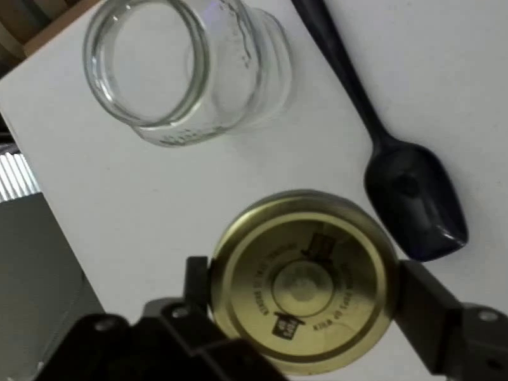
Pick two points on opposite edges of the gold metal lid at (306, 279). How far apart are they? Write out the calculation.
Actual size ≈ 6.3 cm
Edges: (228, 228), (385, 331)
Apparent size = sqrt((385 - 228)^2 + (331 - 228)^2) = 188 px
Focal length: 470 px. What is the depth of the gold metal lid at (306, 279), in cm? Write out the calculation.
Depth = focal length * actual size / apparent size = 470 * 6.3 / 188 = 15.8 cm
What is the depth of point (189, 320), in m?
0.117
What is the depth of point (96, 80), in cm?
21.4
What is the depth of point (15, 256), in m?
0.895
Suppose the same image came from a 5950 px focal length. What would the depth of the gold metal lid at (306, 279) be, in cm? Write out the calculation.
Depth = focal length * actual size / apparent size = 5950 * 6.3 / 188 = 199.4 cm
